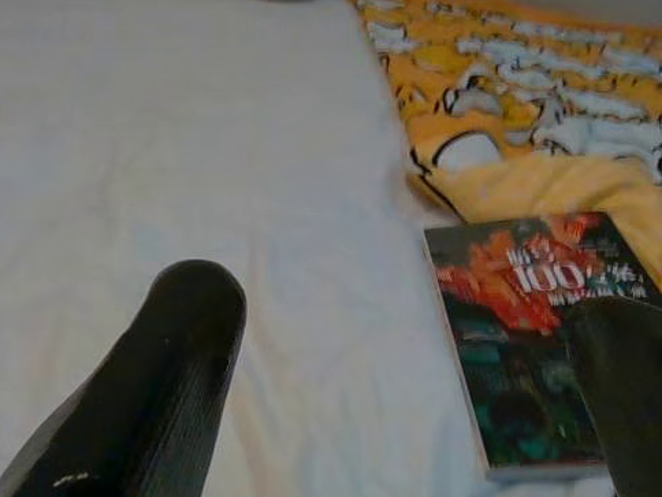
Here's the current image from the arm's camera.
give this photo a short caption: gripper over a white sheet with a book
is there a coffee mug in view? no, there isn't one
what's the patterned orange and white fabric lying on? the white sheet
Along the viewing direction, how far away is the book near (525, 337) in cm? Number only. 31.6
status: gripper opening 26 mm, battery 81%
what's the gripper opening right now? the gripper opening is 26 mm.
